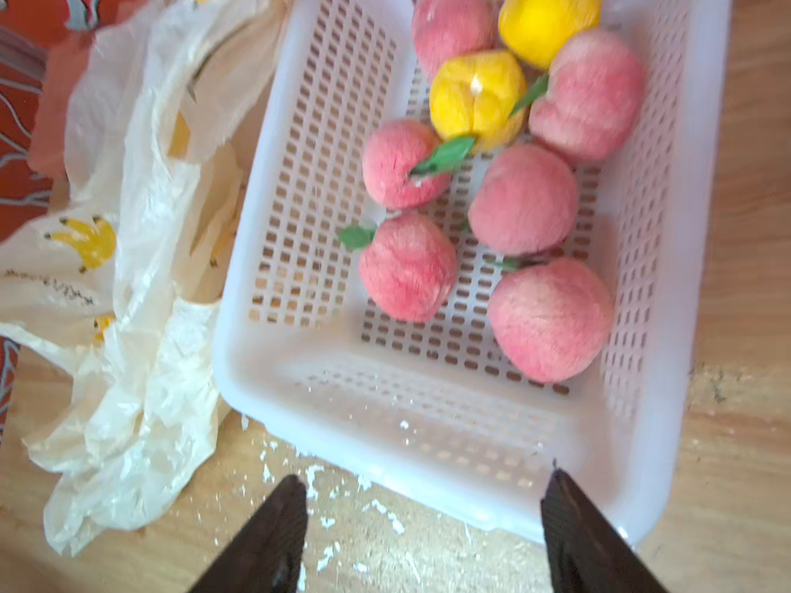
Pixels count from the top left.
Set the gripper width for the pink fuzzy peach at column 550, row 311: how wide is it? Answer in inches. Reply in plain English.
It's about 2.6 in across.
Which is nearer in depth, the pink fuzzy peach at column 550, row 311 or the white basket at column 410, row 403? Reply in plain English.
The pink fuzzy peach sits closer.
